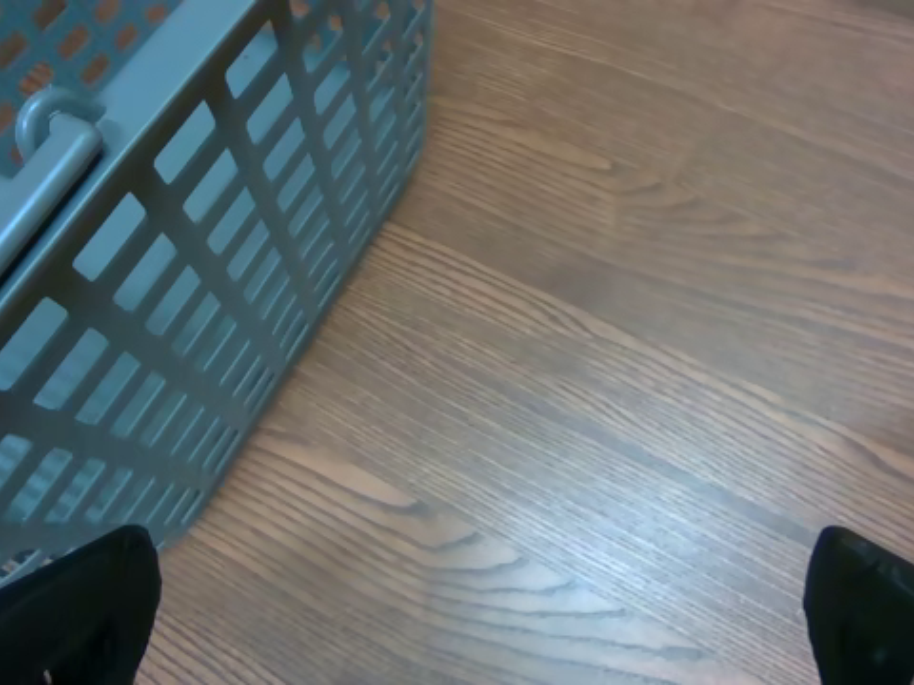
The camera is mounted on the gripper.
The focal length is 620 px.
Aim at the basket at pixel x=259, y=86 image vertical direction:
up
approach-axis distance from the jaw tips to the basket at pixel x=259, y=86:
0.148 m
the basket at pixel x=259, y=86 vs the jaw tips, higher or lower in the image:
higher
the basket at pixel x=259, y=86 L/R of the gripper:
left
